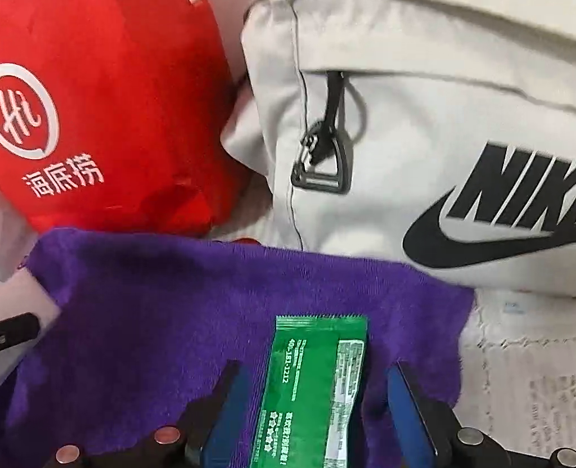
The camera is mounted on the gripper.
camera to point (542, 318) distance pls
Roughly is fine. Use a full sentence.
The estimated depth of point (542, 318) from the camera is 174 millimetres.
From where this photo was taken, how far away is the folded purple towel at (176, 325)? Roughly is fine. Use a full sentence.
The estimated depth of the folded purple towel at (176, 325) from the camera is 221 millimetres.
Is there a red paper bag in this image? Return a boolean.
True
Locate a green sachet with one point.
(311, 421)
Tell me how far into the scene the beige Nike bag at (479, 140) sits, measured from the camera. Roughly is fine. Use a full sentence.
In camera coordinates, the beige Nike bag at (479, 140) has a depth of 142 millimetres.
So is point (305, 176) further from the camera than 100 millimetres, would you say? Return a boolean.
True
